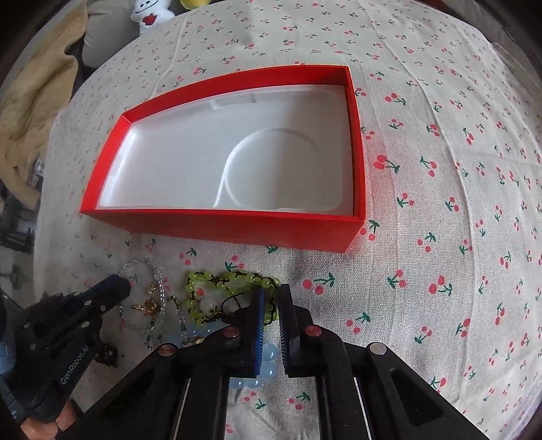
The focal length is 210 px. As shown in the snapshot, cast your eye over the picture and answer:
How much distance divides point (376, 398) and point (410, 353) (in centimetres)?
6.9

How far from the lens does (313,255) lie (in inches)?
4.54

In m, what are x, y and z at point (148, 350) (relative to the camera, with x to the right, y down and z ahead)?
(-0.096, 0.087, 0.124)

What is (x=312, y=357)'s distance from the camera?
2.58 inches

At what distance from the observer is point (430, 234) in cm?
10.1

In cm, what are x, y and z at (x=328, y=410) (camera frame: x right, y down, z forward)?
(1.5, 4.7, 4.1)

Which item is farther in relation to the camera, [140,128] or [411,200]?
[140,128]

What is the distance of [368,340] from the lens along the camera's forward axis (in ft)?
0.322

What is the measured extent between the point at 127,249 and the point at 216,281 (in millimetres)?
93

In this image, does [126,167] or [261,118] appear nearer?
[261,118]

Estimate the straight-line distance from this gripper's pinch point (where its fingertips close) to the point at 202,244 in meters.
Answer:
0.057

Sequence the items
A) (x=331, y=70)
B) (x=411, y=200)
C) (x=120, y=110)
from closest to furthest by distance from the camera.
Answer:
(x=331, y=70) → (x=411, y=200) → (x=120, y=110)

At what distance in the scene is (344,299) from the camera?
0.106m

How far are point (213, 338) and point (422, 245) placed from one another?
122mm

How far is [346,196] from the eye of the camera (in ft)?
0.252

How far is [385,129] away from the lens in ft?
0.397

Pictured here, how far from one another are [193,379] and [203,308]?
0.243ft

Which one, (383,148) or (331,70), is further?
(383,148)

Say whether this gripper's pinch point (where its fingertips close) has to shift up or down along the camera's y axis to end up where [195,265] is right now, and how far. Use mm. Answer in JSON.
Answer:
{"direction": "up", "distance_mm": 18}

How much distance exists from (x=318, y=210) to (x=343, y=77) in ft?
0.257

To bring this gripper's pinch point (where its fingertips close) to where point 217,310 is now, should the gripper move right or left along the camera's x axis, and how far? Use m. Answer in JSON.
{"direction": "left", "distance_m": 0.035}

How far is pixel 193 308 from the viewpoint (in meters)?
0.124

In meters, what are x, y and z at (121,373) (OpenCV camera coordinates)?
(-0.137, 0.124, 0.122)

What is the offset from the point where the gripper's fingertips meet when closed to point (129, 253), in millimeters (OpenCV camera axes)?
(-120, -24, 16)

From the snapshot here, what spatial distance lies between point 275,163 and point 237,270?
6.6cm

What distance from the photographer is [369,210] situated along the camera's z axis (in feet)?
0.370

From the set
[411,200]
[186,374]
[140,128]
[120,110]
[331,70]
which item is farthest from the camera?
[120,110]
